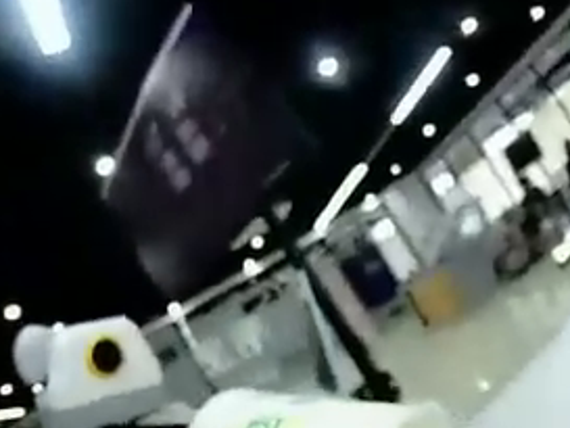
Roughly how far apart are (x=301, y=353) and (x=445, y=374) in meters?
2.563

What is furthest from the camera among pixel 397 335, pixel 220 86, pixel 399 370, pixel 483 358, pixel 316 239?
pixel 316 239

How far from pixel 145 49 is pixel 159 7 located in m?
0.291

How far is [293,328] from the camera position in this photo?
239.64 inches

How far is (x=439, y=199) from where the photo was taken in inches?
217.08

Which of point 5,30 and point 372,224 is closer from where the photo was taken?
point 5,30

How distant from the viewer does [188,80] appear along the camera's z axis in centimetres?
74.3

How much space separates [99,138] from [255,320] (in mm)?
4023

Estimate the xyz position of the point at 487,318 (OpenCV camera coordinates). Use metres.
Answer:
(2.293, 1.081, 4.510)

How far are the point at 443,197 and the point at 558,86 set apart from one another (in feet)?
7.170

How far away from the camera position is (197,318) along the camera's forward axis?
20.572ft

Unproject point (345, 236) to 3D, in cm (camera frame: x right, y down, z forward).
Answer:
(83.3, 30.4, 605.7)

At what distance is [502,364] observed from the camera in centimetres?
313.0

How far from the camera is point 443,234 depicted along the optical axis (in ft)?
17.705

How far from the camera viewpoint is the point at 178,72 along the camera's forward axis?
2.468 ft

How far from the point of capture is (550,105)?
4.748 meters

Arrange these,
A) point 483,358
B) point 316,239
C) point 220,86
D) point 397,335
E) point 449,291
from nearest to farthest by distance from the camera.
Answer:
point 220,86 → point 483,358 → point 449,291 → point 397,335 → point 316,239

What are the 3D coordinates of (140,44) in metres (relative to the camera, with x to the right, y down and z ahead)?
(-0.817, -1.033, 2.402)

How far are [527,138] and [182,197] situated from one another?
4483mm

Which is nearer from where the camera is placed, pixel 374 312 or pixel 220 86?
pixel 220 86

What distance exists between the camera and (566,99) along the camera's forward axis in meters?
4.590

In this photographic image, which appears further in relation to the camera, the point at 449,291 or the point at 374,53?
the point at 449,291

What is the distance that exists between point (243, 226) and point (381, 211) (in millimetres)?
5244
